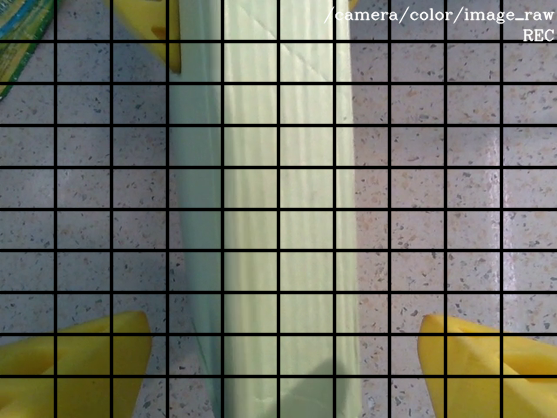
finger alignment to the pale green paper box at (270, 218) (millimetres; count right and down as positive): -3, -38
